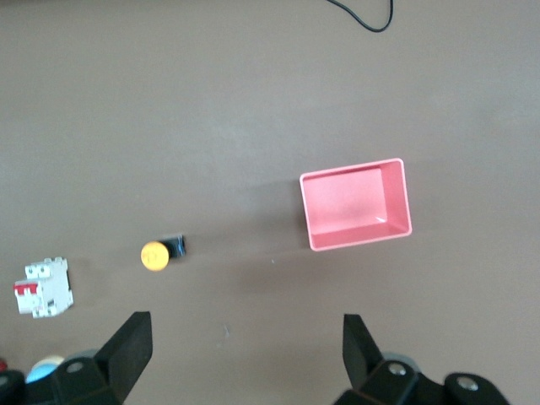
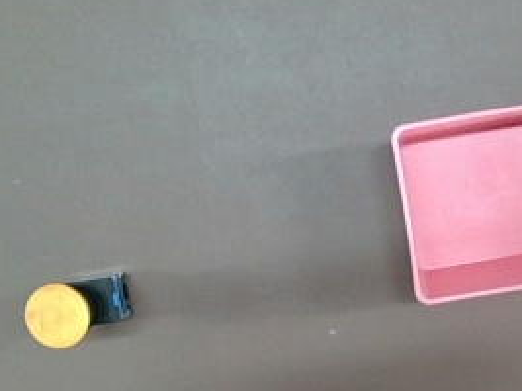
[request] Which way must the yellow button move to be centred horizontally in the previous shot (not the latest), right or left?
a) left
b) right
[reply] b) right
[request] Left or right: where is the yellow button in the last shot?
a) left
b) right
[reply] a) left
